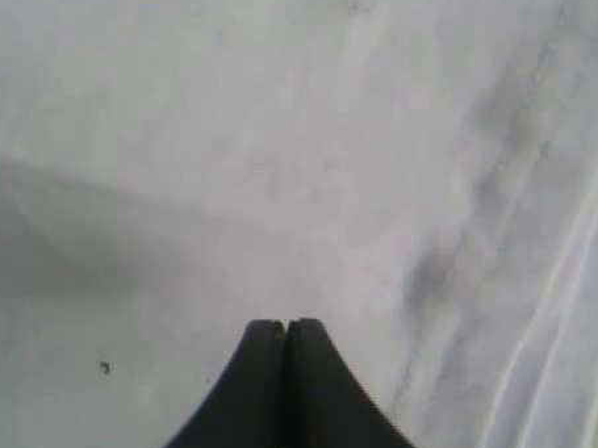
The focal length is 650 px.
I want to know how far the spot at pixel (557,361) is from the camera. Measure in m. Leave out the unit.
Answer: 0.153
Now find how far the spot at pixel (506,159) is from the spot at pixel (502,87). Measure in m. Leave out the unit.
Answer: 0.016
For this image, determine the depth of the spot at pixel (345,49). Measure in m. Leave out the unit.
Answer: 0.152
What's the depth to the spot at pixel (83,263)? Measure in m. Leave out the unit.
Answer: 0.168
Tell me which of the spot at pixel (502,87) and the spot at pixel (214,401) is more distant from the lens.
Answer: spot at pixel (502,87)
i need the depth for the spot at pixel (506,159)
Measure in m. Leave out the unit.
Answer: 0.149
